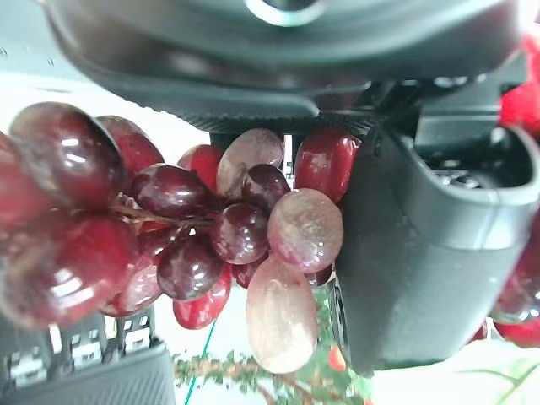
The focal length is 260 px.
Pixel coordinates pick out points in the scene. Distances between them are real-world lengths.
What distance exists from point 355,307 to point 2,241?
0.10 metres

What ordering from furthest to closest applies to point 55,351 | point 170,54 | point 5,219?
1. point 55,351
2. point 5,219
3. point 170,54

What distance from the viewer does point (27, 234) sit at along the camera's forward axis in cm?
6.9

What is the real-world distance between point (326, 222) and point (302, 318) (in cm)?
3.2

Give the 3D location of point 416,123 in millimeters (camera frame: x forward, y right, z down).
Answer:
(50, 26, -17)

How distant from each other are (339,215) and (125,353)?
110 millimetres

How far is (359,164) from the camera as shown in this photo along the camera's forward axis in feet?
0.22

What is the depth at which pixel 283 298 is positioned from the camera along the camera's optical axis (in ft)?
0.26

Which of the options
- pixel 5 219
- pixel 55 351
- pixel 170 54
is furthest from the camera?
pixel 55 351

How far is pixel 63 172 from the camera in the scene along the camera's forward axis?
74 mm

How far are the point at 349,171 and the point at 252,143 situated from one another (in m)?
0.04

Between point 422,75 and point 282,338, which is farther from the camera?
point 282,338

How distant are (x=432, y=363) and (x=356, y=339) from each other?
0.069 feet

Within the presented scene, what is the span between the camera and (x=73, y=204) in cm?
7.8

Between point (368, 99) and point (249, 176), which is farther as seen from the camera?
point (249, 176)

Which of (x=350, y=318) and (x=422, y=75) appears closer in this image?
(x=422, y=75)

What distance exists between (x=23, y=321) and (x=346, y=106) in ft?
0.34

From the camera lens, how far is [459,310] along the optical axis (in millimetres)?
60

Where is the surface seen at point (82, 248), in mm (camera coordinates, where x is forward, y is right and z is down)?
(71, -56, 10)

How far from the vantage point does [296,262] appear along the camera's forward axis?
0.07 meters

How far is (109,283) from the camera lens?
0.08m

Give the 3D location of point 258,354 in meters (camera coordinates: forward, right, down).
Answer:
(0.083, -0.008, 0.046)

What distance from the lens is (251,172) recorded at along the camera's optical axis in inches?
3.40
